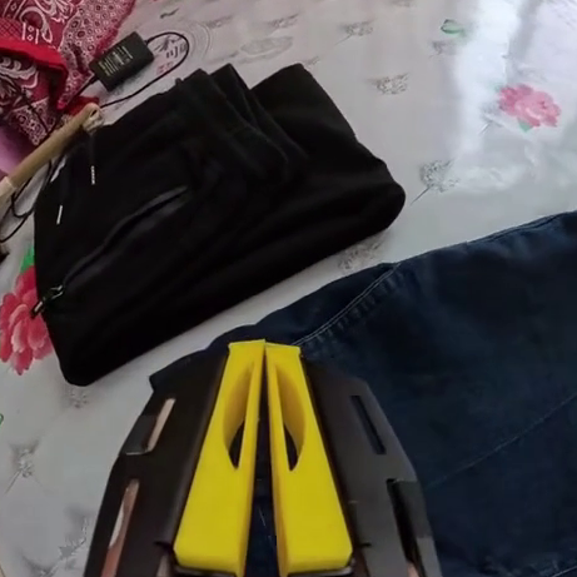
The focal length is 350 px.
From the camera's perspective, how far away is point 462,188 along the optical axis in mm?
327

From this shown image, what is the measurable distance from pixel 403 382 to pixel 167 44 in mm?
684

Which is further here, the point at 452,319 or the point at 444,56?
the point at 444,56

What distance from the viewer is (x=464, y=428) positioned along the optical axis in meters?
0.23

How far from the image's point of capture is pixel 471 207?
318 mm

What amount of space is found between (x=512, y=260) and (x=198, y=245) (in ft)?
0.90

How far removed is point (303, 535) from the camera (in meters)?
0.06

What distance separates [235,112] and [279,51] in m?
0.22

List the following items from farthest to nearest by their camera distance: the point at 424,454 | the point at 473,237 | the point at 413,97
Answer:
the point at 413,97 → the point at 473,237 → the point at 424,454

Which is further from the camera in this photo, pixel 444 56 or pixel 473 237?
pixel 444 56

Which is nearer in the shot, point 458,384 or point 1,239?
point 458,384

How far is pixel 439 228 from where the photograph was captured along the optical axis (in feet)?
1.04

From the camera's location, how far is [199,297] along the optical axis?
1.021ft

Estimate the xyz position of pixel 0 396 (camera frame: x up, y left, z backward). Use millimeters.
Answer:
(-129, 386, -358)

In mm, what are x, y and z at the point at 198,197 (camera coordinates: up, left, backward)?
(88, 84, -323)

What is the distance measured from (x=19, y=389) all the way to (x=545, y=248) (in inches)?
23.61

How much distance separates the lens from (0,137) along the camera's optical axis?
46.2 cm

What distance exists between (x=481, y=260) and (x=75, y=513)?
46.9 centimetres

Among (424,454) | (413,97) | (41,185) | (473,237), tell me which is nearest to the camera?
(424,454)

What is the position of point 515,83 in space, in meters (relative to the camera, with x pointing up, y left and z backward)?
(0.279, -0.295, -0.372)

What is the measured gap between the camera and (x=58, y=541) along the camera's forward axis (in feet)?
0.89

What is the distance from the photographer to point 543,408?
0.23 metres
